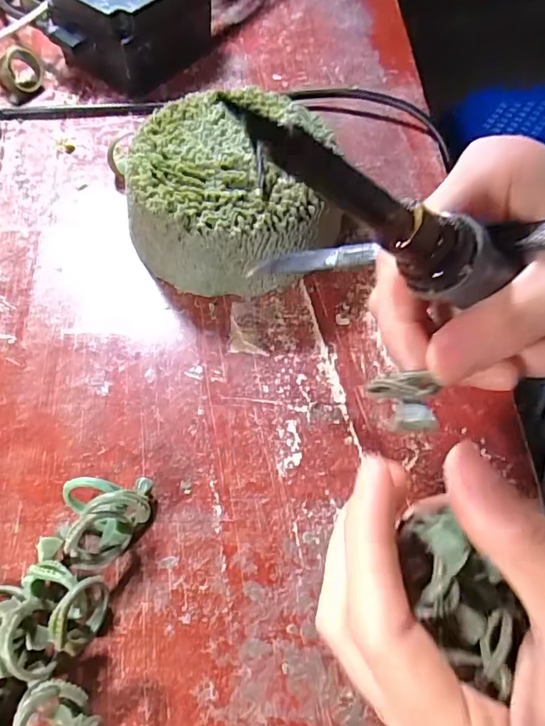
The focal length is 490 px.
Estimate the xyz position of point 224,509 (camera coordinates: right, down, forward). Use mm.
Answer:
(-20, 59, 195)

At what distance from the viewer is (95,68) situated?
1.062ft

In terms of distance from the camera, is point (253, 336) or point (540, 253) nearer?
point (540, 253)

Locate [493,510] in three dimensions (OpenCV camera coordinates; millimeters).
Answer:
(54, 37, 126)

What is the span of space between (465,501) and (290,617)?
0.09m

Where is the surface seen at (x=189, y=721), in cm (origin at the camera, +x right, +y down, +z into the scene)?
(-2.8, 12.0, 16.0)

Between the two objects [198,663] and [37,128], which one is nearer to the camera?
[198,663]

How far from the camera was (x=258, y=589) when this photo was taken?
181mm

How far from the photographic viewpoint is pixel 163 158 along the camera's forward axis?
9.03 inches

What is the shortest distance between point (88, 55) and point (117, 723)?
364 millimetres

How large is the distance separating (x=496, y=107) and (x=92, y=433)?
845mm

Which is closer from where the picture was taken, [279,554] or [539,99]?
[279,554]

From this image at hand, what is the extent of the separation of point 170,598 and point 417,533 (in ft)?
0.31

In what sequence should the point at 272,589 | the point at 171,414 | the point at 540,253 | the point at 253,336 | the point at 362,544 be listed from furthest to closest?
the point at 253,336 → the point at 171,414 → the point at 272,589 → the point at 540,253 → the point at 362,544

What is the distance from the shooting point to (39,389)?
0.21 meters

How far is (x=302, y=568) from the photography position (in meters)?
0.19

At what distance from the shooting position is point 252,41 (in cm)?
35.6

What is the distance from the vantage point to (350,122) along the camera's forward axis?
31.4 centimetres

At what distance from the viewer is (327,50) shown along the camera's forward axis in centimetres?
35.3

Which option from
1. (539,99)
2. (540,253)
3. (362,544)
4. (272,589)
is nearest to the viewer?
(362,544)

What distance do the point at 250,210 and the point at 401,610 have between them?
165 millimetres

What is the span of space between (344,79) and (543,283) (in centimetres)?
25.6

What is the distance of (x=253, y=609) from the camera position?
0.583 feet
